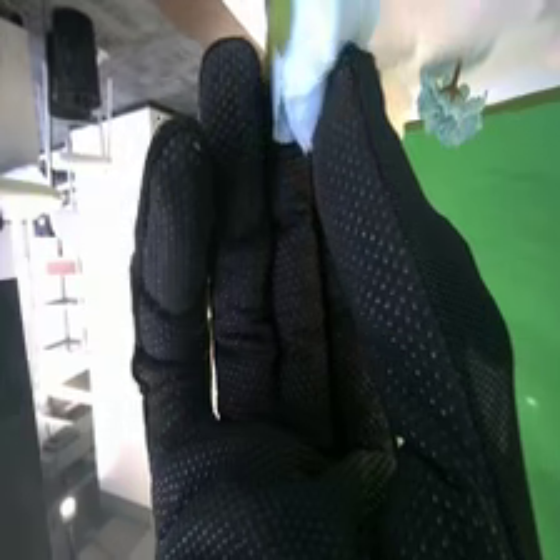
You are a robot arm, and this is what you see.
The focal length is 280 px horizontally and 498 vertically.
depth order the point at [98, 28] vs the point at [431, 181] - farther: The point at [98, 28].
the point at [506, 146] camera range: 105cm.
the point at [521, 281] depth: 107cm.
